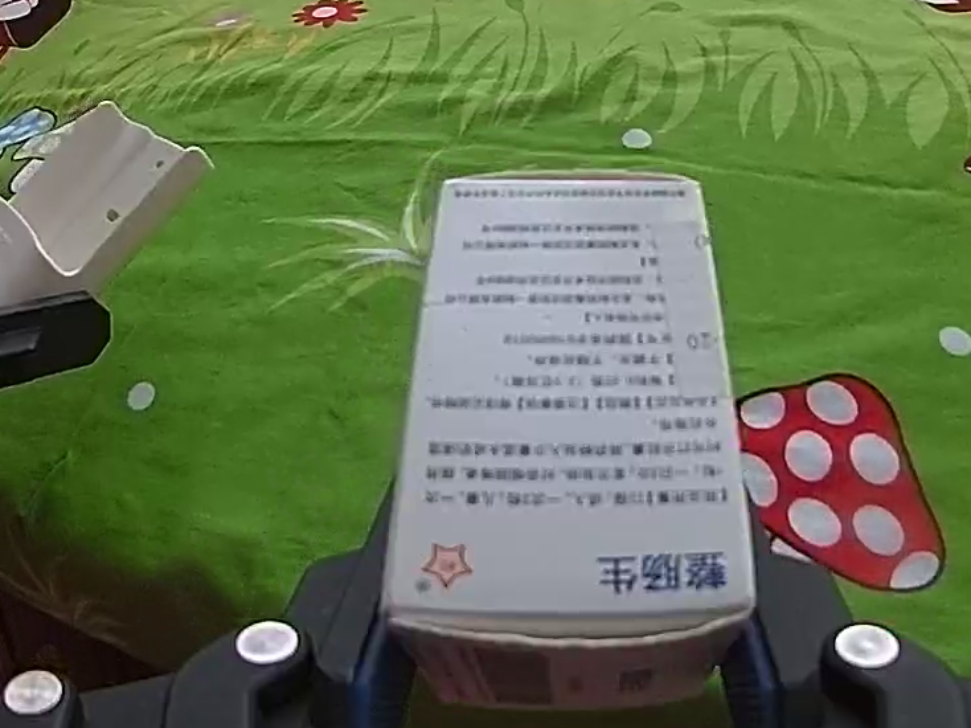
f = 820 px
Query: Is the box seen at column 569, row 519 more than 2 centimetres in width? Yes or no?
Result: yes
